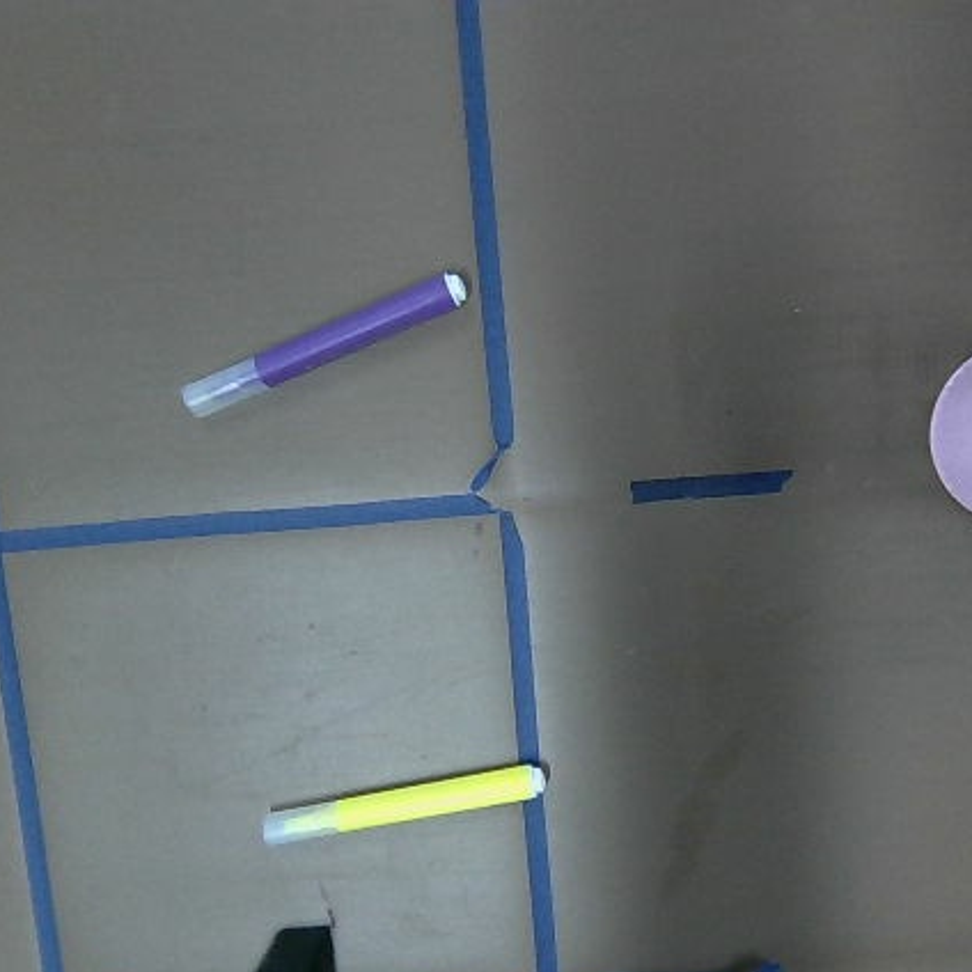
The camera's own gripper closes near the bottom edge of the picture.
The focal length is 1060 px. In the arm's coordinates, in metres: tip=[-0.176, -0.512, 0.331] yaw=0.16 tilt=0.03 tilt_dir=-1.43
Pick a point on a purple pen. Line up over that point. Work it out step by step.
Purple pen: at (322, 345)
Where the gripper would land: (611, 584)
Error right in the image ≈ -0.127 m
Error up in the image ≈ 0.110 m
Image right, in the arm's axes = (cos(yaw), sin(yaw)) = (cos(0.16), sin(0.16)) = (0.987, 0.159)
Image up, in the arm's axes = (-sin(yaw), cos(yaw)) = (-0.159, 0.987)
Move = error right × image right + error up × image up = -0.127 × (0.987, 0.159) + 0.110 × (-0.159, 0.987) = (-0.143, 0.088) m
New position = tip + move = (-0.176, -0.512) + (-0.143, 0.088) = (-0.319, -0.424) m
Distance to move = √((-0.143)² + 0.088²) = 0.168 m
Already lined up (within 0.02 m)? 0.168 ≥ 0.02, so no
